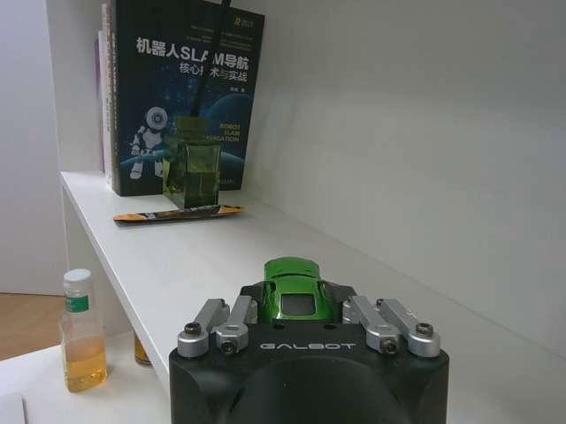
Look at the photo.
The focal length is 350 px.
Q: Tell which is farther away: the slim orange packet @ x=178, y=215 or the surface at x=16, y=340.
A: surface at x=16, y=340
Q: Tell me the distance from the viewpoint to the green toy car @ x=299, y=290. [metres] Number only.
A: 0.188
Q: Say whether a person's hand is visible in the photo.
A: No, none is visible
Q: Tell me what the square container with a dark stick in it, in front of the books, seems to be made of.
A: Green tinted glass
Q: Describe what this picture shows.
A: A black robot gripper holds a green toy car in front of a white shelf with books, a green glass container and a slim orange and black item, while a bottle of amber liquid stands on a lower white surface to the left.
